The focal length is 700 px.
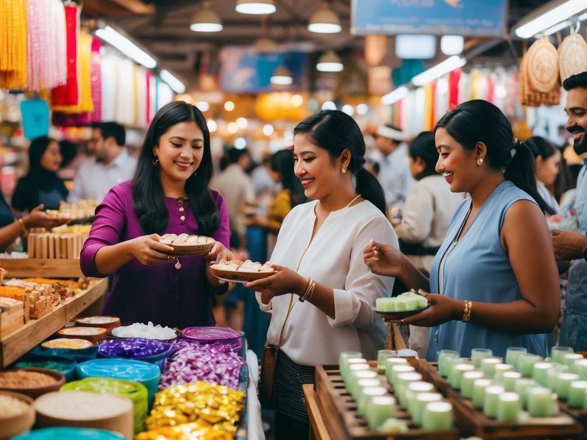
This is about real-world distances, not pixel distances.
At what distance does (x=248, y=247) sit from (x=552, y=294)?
19.3 ft

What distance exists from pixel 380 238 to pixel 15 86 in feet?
8.00

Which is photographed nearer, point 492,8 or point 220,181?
point 492,8

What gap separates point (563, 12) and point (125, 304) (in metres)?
3.50

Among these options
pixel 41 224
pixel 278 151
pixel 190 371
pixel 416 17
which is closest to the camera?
pixel 190 371

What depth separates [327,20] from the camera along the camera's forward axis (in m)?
9.89

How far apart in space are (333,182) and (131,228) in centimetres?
104

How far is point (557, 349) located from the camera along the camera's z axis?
107 inches

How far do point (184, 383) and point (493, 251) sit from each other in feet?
4.37

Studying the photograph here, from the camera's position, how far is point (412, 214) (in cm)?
588

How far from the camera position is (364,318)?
292 cm

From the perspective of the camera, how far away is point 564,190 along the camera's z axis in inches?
267

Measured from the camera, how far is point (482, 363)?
8.12 feet

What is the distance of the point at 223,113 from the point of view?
981 inches

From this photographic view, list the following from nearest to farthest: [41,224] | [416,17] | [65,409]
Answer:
[65,409] < [41,224] < [416,17]

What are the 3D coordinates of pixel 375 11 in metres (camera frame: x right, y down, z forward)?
(0.72, -1.83, 6.14)

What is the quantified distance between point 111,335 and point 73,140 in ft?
41.4

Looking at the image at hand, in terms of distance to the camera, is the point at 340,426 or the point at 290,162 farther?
the point at 290,162

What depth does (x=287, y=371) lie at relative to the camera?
3074 millimetres

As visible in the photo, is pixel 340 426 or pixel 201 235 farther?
pixel 201 235

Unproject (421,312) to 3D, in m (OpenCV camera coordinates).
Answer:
(0.48, 0.35, 2.64)

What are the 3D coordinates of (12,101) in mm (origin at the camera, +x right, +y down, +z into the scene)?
(-4451, -1881, 10836)

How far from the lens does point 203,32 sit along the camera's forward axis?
17.5 meters
